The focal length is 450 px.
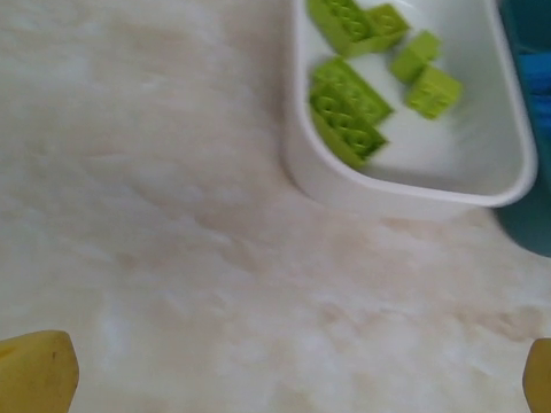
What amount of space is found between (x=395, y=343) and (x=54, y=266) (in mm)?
202

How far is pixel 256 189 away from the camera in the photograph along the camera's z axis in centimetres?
29.6

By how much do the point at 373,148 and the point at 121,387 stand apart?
0.689 ft

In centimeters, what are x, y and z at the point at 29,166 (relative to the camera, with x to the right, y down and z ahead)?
(-14.1, -2.3, 26.3)

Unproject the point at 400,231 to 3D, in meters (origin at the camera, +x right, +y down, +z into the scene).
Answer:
(0.087, 0.017, 0.312)

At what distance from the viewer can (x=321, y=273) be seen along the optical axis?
0.935ft

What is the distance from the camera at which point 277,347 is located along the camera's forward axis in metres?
0.260

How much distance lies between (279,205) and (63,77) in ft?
0.527

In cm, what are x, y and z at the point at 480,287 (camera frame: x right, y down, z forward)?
(14.5, 5.7, 31.3)

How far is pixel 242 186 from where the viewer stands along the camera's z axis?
294mm

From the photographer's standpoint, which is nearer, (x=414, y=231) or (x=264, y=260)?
(x=264, y=260)

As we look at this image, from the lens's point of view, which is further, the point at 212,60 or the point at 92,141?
the point at 212,60

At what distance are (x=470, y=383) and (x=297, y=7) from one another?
0.261 metres

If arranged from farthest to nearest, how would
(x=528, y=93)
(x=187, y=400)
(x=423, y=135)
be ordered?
(x=423, y=135)
(x=528, y=93)
(x=187, y=400)

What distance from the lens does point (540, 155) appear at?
0.937ft

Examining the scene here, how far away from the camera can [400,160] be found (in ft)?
1.098

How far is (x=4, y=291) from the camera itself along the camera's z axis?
0.772ft

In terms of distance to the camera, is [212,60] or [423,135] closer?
[212,60]

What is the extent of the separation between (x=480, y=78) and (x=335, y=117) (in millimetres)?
119

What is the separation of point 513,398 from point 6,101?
0.367 m

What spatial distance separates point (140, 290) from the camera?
253mm

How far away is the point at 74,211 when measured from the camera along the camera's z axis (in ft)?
0.853

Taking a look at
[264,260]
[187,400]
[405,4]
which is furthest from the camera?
[405,4]
